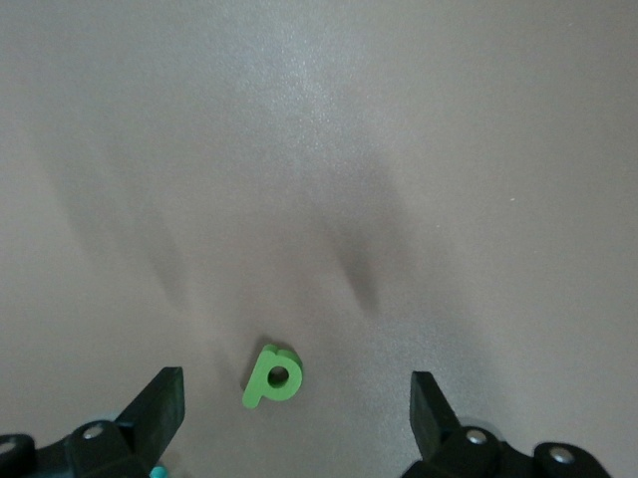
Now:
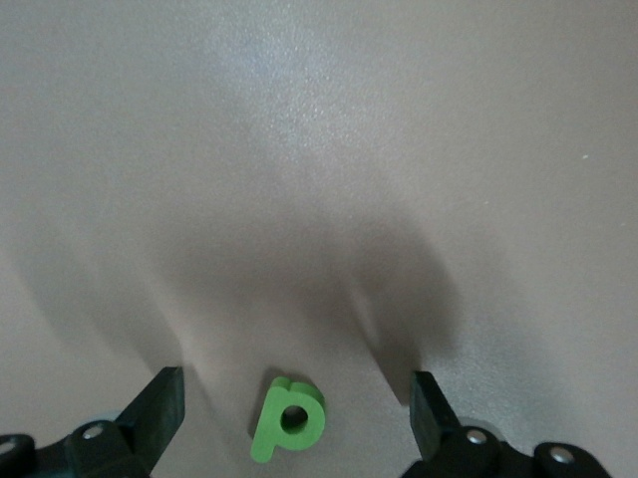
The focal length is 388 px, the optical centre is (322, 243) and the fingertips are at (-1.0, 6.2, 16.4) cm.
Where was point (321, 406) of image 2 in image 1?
[300, 369]
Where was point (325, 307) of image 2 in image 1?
[310, 294]
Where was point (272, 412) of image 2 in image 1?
[261, 370]
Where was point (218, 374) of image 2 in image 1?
[221, 339]
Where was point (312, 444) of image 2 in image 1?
[290, 397]
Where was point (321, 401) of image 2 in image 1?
[300, 365]
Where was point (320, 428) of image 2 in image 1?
[297, 385]
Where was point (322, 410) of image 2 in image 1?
[300, 372]
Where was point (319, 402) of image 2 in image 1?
[299, 366]
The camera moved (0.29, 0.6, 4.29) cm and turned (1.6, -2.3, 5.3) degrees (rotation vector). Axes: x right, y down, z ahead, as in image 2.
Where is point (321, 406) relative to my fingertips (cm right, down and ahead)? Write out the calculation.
Match in image 1: (300, 369)
Lens distortion: small
Without the rotation = (300, 369) rotated by (-1.6, 2.3, -5.3) degrees = (328, 382)
Disparity in y = 382 - 406 = -24 px
Pixels from centre = 382 - 243 = 139 px
Depth = (focal length * move down - pixels from centre * move ahead) / disparity = (388 * 0.6 - 139 * 4.29) / (-24) = (232.8 - 596.31) / (-24) = -363.51 / (-24) = 15.1 cm
Right of the camera = (x - centre x) * depth / focal length = (321 - 322) * 15.1 / 388 = 0.0 cm
Down from the camera = (y - centre y) * depth / focal length = (406 - 243) * 15.1 / 388 = 6.3 cm
From the fingertips = (right, down, depth) - fingertips = (0.0, 6.3, 15.1) - (-1.0, 6.2, 16.4) = (1.0, 0.1, -1.3) cm
Would closing now pinch that exact spot? yes
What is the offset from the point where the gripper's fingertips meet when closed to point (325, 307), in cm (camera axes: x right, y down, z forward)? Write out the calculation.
Match in image 1: (310, 294)
Lens distortion: small
Without the rotation = (310, 294) rotated by (-1.6, 2.3, -5.3) degrees = (331, 305)
Disparity in x = 331 - 325 = 6 px, too small to triangulate
Depth ≈ 14.7 cm
Right of the camera = (x - centre x) * depth / focal length = (325 - 322) * 14.7 / 388 = 0.1 cm
Down from the camera = (y - centre y) * depth / focal length = (307 - 243) * 14.7 / 388 = 2.4 cm
From the fingertips = (right, down, depth) - fingertips = (0.1, 2.4, 14.7) - (-1.0, 6.2, 16.4) = (1.1, -3.8, -1.7) cm
Would closing now pinch that exact spot? no
